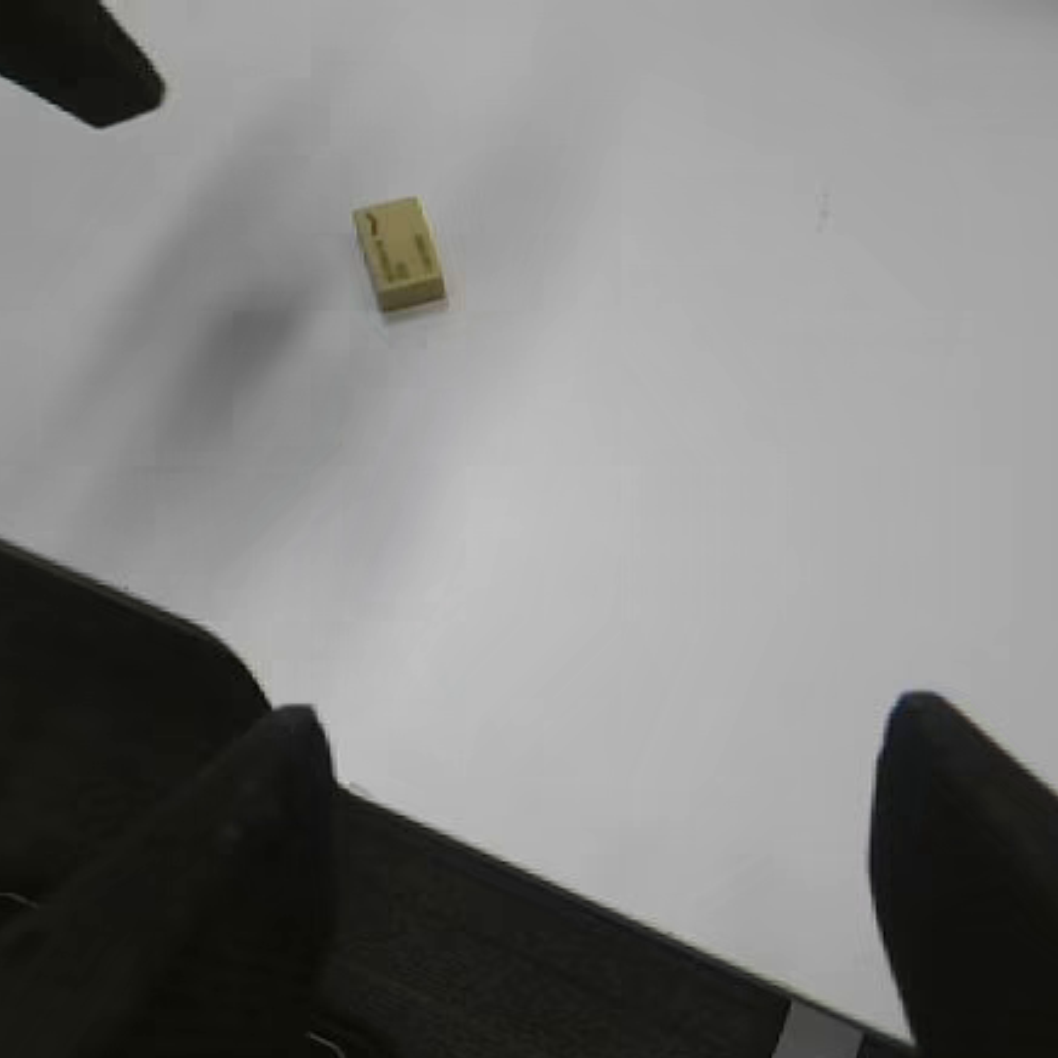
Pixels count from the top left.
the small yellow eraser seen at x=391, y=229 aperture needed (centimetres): 2.1
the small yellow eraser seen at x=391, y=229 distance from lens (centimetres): 36.7
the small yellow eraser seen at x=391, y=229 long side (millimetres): 33
